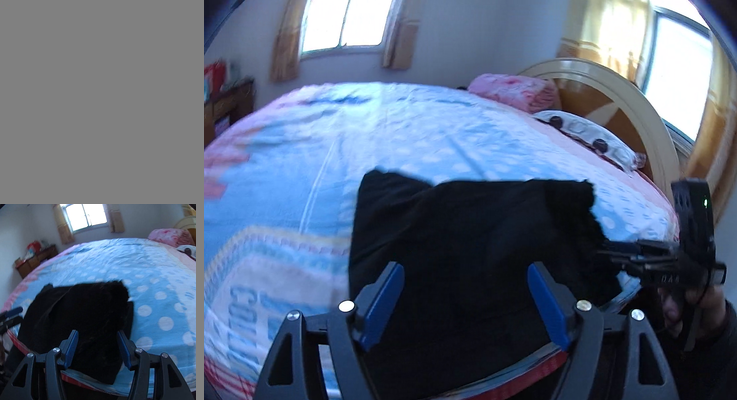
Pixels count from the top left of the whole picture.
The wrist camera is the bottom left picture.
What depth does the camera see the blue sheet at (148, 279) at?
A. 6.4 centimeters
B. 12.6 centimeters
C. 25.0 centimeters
C
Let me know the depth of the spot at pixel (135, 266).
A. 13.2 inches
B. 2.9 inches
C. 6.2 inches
A
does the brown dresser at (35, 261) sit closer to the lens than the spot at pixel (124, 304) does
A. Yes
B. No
B
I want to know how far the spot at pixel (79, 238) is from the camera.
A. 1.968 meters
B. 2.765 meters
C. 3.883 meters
A
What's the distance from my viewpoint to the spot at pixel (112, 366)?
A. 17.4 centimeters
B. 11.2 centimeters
B
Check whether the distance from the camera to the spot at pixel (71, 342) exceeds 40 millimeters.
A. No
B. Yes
B
